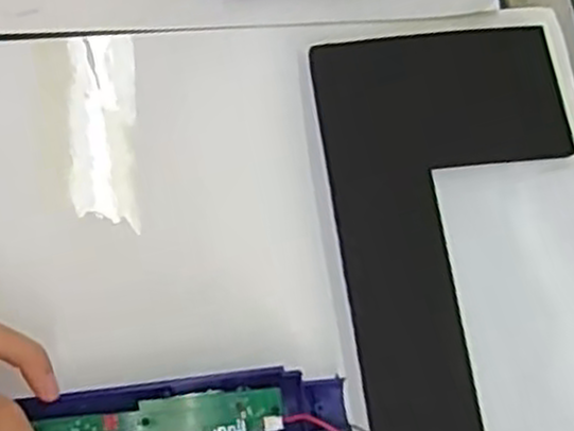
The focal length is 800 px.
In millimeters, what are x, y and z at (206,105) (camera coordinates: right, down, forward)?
(-45, -61, 443)

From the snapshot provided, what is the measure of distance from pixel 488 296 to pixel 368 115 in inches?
4.44

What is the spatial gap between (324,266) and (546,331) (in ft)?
0.38

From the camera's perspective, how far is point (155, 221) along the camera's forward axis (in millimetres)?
432

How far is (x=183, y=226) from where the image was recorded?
0.43m

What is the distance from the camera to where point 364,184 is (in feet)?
1.48

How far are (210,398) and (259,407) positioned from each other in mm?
24

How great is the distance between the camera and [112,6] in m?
0.43

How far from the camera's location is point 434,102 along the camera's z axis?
45.8cm

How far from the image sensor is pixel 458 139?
457 millimetres

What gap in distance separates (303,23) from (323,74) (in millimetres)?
31

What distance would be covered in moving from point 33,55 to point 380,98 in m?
0.19

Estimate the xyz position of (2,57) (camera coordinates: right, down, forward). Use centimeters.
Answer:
(-15.6, -8.6, 41.9)

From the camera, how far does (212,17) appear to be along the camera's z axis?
44.4 centimetres

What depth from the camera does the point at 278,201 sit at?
44.7cm

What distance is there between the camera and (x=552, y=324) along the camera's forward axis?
0.45m

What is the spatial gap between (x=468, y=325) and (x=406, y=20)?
6.73 inches

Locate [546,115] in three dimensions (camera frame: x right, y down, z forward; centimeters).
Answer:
(14.2, -5.7, 46.8)
